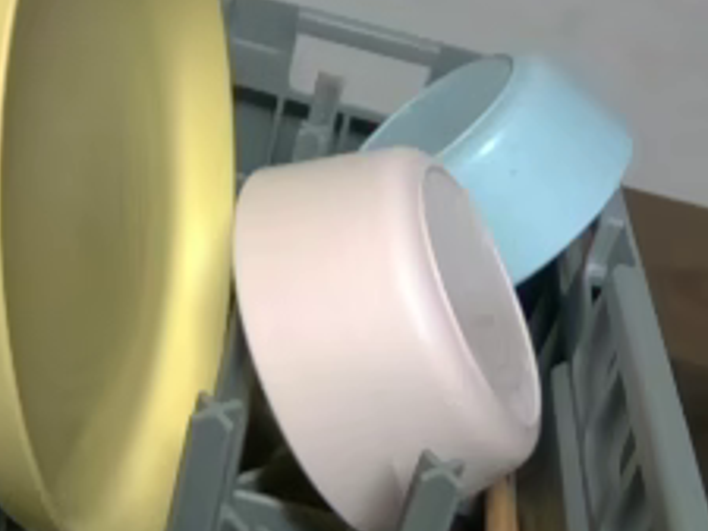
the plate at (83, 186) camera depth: 27.4 cm
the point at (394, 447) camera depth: 26.0 cm
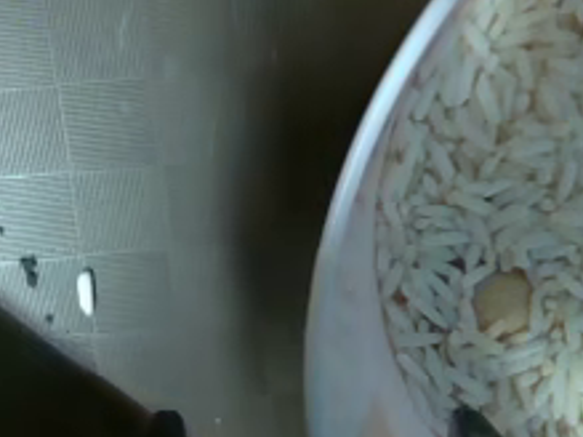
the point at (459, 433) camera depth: 8.9 cm
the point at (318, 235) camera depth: 12.5 cm
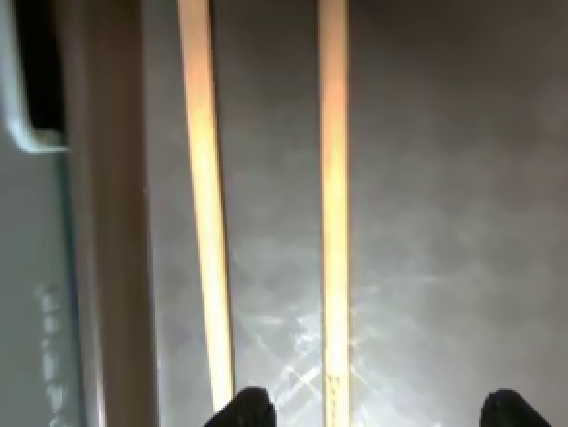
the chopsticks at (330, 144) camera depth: 17.2 cm
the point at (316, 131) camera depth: 17.1 cm
